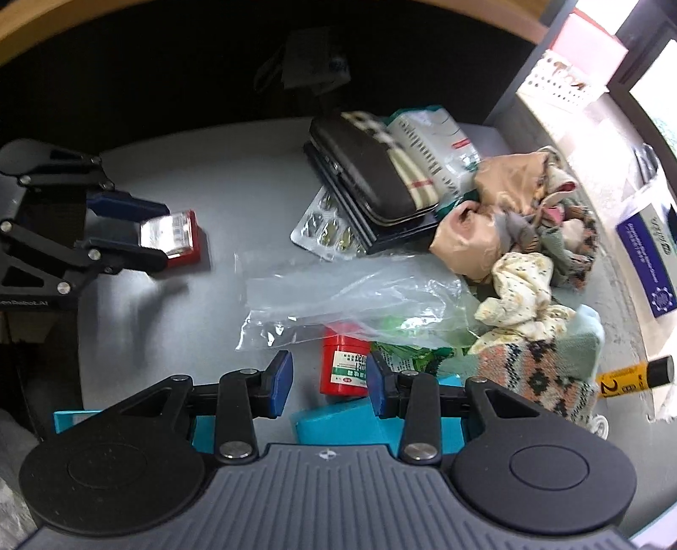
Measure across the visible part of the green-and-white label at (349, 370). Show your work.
Real size: about 1.8 cm
Edges: (348, 384), (352, 352)
Size in pixels = sqrt((352 - 348)^2 + (384 - 352)^2) = 32 px
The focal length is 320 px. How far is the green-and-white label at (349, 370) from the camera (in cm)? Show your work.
Depth = focal length * real size / size in pixels = 320 * 1.8 / 32 = 18.0 cm
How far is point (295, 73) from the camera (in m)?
0.60
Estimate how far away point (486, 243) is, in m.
0.20
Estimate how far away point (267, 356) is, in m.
0.19
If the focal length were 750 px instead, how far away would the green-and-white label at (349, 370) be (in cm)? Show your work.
Depth = focal length * real size / size in pixels = 750 * 1.8 / 32 = 42.2 cm
